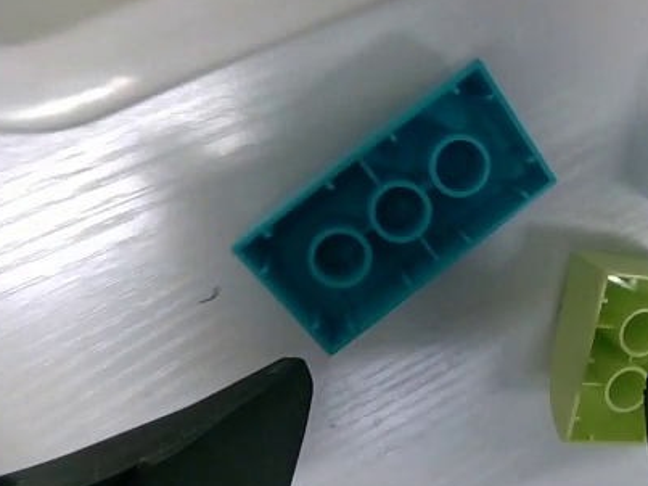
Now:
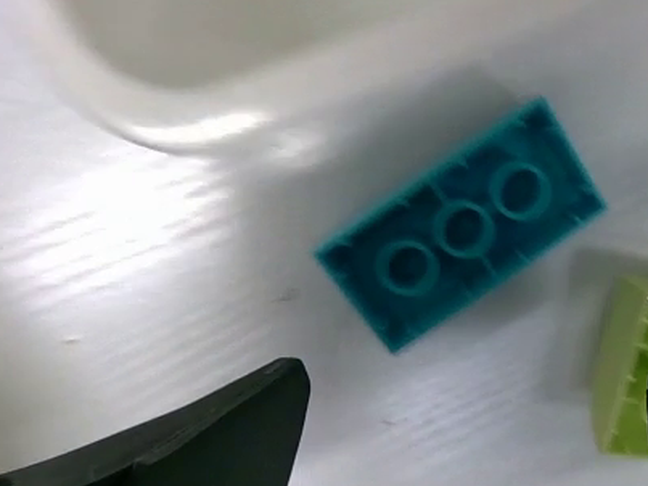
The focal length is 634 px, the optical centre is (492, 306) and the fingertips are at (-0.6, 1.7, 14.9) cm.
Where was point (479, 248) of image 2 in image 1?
[418, 231]
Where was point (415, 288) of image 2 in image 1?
[349, 280]
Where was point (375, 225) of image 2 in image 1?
[298, 211]
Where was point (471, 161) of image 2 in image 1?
[401, 134]
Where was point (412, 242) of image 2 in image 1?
[343, 228]
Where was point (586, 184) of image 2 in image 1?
[531, 154]
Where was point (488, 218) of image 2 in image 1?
[425, 197]
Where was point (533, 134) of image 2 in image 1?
[470, 102]
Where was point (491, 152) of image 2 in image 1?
[423, 123]
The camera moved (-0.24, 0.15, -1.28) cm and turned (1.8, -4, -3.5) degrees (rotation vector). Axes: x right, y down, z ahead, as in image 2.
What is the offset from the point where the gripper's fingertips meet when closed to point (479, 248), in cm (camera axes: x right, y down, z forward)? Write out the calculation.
Same point in image 1: (418, 231)
Lens distortion: small
Corrected for the turn = (418, 231) rotated by (-1.8, 4, 3.5) degrees = (467, 248)
Parallax in x = 467 - 479 = -12 px
Pixels from centre = 467 - 492 = -25 px
Depth = (focal length · move right - pixels from centre · move ahead) / parallax = (634 · (-0.24) - (-25) · (-1.28)) / (-12) = (-152.16 - 32) / (-12) = -184.16 / (-12) = 15.3 cm
Right of the camera = (x - centre x) · depth / focal length = (479 - 492) · 15.3 / 634 = -0.3 cm
Down from the camera = (y - centre y) · depth / focal length = (248 - 306) · 15.3 / 634 = -1.4 cm
Offset = (right, down, depth) - fingertips = (-0.3, -1.4, 15.3) - (-0.6, 1.7, 14.9) = (0.3, -3.1, 0.4) cm
Between the fingers? no
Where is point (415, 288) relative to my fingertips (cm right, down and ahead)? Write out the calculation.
Same point in image 1: (349, 280)
Lens distortion: small
Corrected for the turn = (349, 280) rotated by (-1.8, 4, 3.5) degrees = (396, 293)
Parallax in x = 396 - 415 = -19 px
Pixels from centre = 396 - 492 = -96 px
Depth = (focal length · move right - pixels from centre · move ahead) / parallax = (634 · (-0.24) - (-96) · (-1.28)) / (-19) = (-152.16 - 122.88) / (-19) = -275.04 / (-19) = 14.5 cm
Right of the camera = (x - centre x) · depth / focal length = (415 - 492) · 14.5 / 634 = -1.8 cm
Down from the camera = (y - centre y) · depth / focal length = (288 - 306) · 14.5 / 634 = -0.4 cm
Offset = (right, down, depth) - fingertips = (-1.8, -0.4, 14.5) - (-0.6, 1.7, 14.9) = (-1.2, -2.1, -0.4) cm
Between the fingers? maybe
